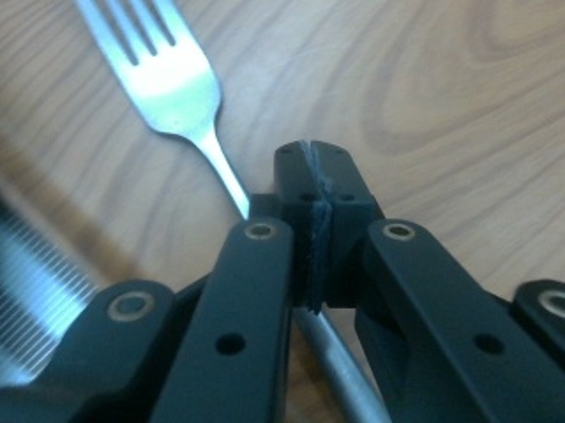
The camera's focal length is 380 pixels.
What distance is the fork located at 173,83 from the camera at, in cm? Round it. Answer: 11 centimeters.
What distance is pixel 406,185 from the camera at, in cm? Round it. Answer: 11 centimeters.
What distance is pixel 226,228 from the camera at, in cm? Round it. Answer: 11 centimeters.
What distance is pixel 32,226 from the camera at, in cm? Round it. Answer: 10 centimeters.
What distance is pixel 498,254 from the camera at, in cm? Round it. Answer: 12 centimeters.
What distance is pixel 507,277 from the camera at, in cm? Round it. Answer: 12 centimeters.
